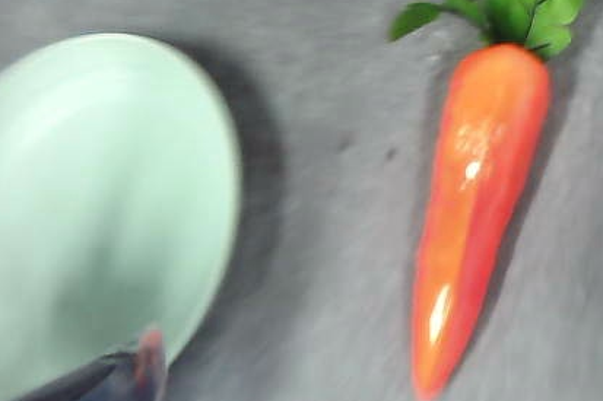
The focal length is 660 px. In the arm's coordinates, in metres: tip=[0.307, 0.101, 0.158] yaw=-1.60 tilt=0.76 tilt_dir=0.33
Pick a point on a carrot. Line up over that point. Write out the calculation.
Carrot: at (475, 203)
Where the gripper would land: (501, 398)
Error right in the picture ≈ -0.002 m
Error up in the picture ≈ 0.070 m
Picture right, in the arm's axes = (cos(yaw), sin(yaw)) = (cos(-1.60), sin(-1.60)) = (-0.029, -1.000)
Picture up, in the arm's axes = (-sin(yaw), cos(yaw)) = (1.000, -0.029)
Move = error right × picture right + error up × picture up = -0.002 × (-0.029, -1.000) + 0.070 × (1.000, -0.029) = (0.070, 0.000) m
New position = tip + move = (0.307, 0.101) + (0.070, 0.000) = (0.377, 0.101) m
Distance to move = √(0.070² + 0.000²) = 0.070 m
Lined up to begin with (within 0.02 m)? 0.070 ≥ 0.02, so no
